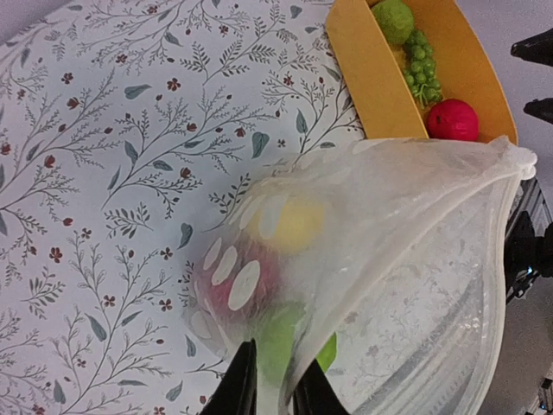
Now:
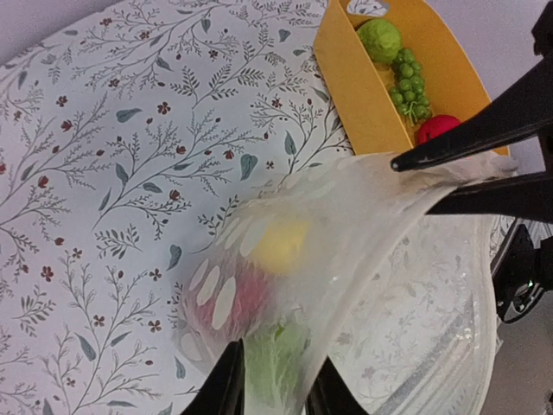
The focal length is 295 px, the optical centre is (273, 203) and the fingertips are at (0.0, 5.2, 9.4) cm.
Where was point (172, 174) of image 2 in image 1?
[182, 151]
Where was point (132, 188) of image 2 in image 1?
[142, 166]
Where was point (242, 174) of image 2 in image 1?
[253, 152]
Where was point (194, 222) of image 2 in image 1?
[206, 200]
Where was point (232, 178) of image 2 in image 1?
[243, 156]
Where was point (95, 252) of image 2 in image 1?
[105, 231]
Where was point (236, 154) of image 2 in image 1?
[247, 132]
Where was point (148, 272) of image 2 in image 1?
[158, 251]
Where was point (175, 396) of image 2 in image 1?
[186, 374]
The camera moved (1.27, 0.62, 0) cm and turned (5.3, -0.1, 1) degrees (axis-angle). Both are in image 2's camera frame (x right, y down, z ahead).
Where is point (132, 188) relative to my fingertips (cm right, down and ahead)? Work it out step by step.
Match in image 1: (142, 166)
Lens distortion: too large to triangulate
Estimated depth ≈ 29.8 cm
Right of the camera ≈ -15.5 cm
Down from the camera ≈ -1.7 cm
From the fingertips = (right, down, depth) − fingertips = (-15.5, -1.7, 29.8) − (0.0, 5.2, 9.4) = (-15.5, -6.9, 20.4) cm
Between the fingers? no
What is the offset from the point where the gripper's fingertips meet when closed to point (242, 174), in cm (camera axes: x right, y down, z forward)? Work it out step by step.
Match in image 1: (253, 152)
Lens distortion: small
With the camera's turn undone = (253, 152) rotated by (-5.3, 0.1, -1) degrees = (253, 180)
Disparity in x = 253 − 242 = 11 px
Pixels from centre = 253 − 273 = -20 px
Depth = (focal length × move right − pixels from centre × move ahead) / disparity = (295 × 1.27 − (-20) × 0) / 11 = (374.65 − 0) / 11 = 374.65 / 11 = 34.1 cm
Right of the camera = (x − centre x) × depth / focal length = (242 − 273) × 34.1 / 295 = -3.6 cm
Down from the camera = (y − centre y) × depth / focal length = (174 − 203) × 34.1 / 295 = -3.4 cm
From the fingertips = (right, down, depth) − fingertips = (-3.6, -3.4, 34.1) − (0.0, 5.2, 9.4) = (-3.6, -8.6, 24.7) cm
Between the fingers? no
